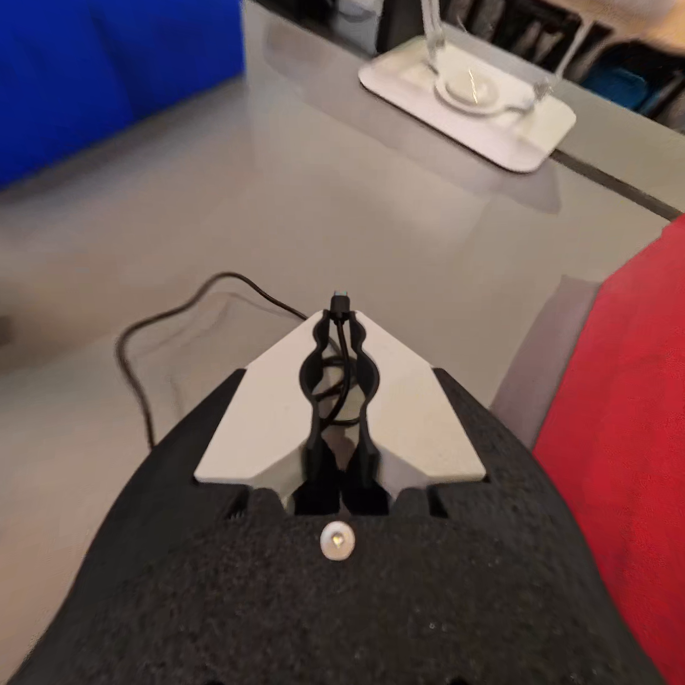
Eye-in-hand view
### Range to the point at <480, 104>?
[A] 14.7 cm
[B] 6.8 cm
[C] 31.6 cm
C

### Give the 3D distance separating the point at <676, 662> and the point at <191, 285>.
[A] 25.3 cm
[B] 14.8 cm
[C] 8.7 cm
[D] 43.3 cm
A

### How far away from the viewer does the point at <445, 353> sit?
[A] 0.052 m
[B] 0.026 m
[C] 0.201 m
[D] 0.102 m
C

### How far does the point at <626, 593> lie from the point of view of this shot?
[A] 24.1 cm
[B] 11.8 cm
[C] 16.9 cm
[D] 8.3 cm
D

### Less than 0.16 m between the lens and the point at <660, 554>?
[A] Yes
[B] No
A

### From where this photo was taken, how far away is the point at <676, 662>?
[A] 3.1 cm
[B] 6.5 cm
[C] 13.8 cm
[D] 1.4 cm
B

